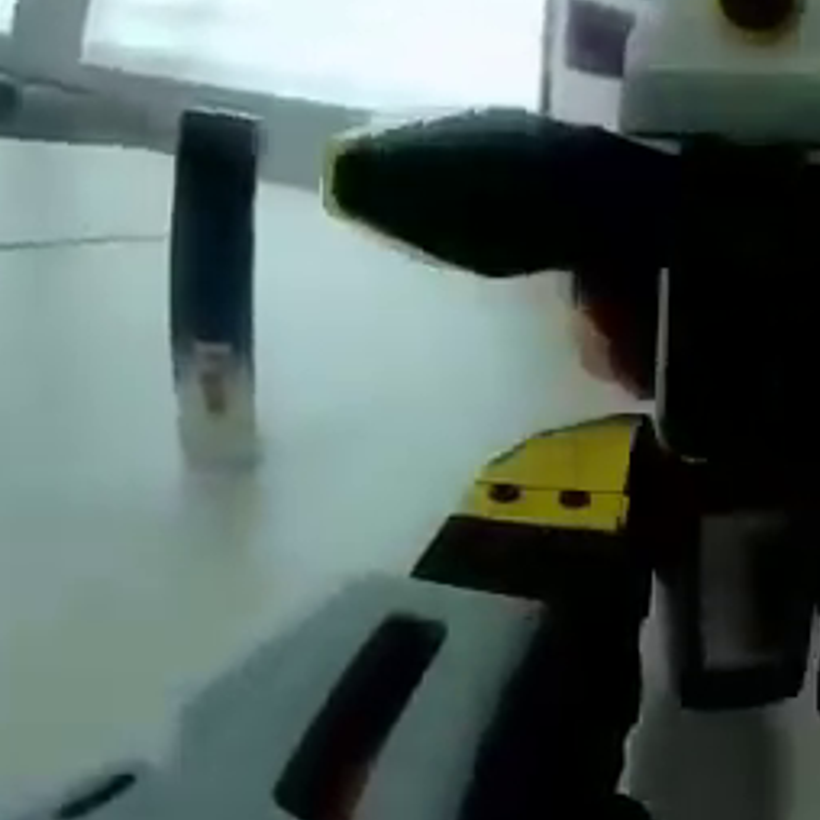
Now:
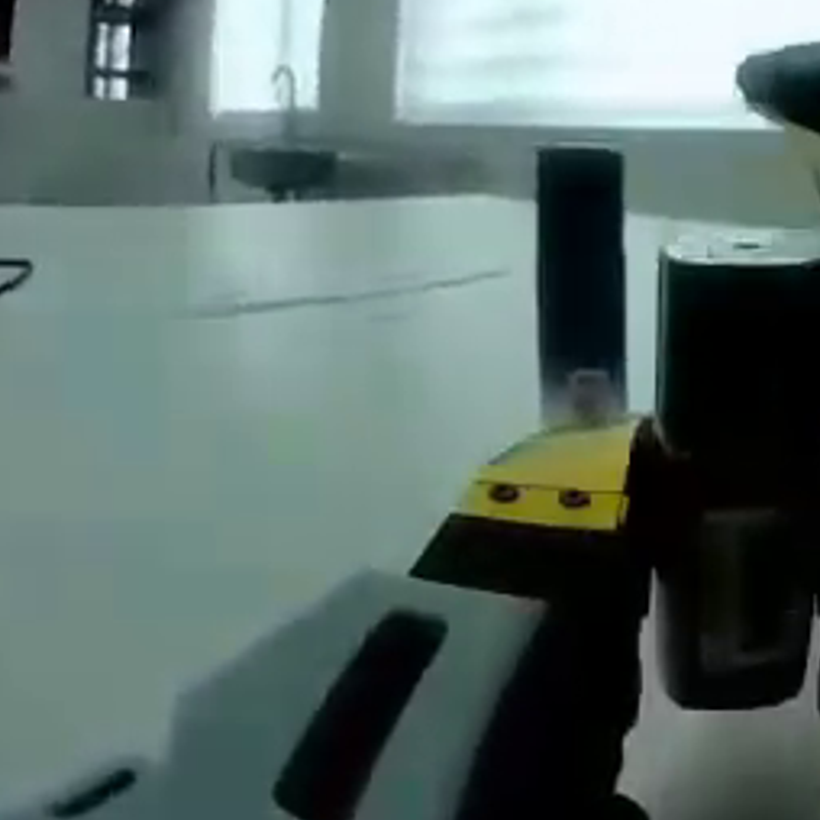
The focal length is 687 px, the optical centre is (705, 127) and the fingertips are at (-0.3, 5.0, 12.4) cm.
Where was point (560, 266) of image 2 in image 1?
[185, 237]
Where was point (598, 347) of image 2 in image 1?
[222, 320]
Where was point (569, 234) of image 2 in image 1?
[195, 205]
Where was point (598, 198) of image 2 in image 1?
[230, 171]
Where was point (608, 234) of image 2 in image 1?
[239, 209]
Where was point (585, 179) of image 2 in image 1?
[218, 149]
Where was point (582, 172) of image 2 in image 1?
[215, 142]
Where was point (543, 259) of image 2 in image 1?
[176, 227]
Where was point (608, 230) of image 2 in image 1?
[239, 205]
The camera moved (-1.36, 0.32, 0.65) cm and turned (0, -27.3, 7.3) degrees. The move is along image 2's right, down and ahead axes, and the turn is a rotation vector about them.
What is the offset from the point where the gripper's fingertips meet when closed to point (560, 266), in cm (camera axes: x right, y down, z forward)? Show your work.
Same point in image 1: (185, 237)
Lens distortion: too large to triangulate
Depth ~ 21.8 cm
Right of the camera ~ -4.7 cm
Down from the camera ~ 4.6 cm
From the fingertips = (right, down, depth) - fingertips = (-4.7, 4.6, 21.8) - (-0.3, 5.0, 12.4) = (-4.4, -0.4, 9.4) cm
Between the fingers? no
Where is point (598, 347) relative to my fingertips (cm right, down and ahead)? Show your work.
Same point in image 1: (222, 320)
Lens distortion: too large to triangulate
Depth ~ 21.9 cm
Right of the camera ~ -3.5 cm
Down from the camera ~ 7.3 cm
From the fingertips = (right, down, depth) - fingertips = (-3.5, 7.3, 21.9) - (-0.3, 5.0, 12.4) = (-3.2, 2.3, 9.5) cm
Between the fingers? no
